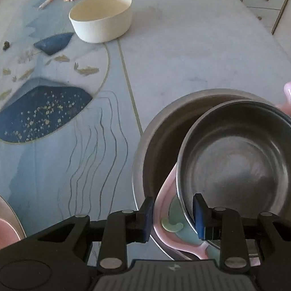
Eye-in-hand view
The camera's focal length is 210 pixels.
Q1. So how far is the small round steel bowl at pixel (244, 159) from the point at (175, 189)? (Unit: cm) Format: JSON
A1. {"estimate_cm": 7.7}

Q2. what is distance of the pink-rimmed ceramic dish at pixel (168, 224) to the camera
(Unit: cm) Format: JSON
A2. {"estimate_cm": 14.3}

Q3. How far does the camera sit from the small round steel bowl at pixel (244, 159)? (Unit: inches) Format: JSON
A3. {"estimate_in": 7.1}

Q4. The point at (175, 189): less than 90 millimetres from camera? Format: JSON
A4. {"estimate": false}

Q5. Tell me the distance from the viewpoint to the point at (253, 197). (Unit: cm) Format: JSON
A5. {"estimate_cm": 17.2}

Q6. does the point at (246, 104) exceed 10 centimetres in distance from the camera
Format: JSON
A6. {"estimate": true}

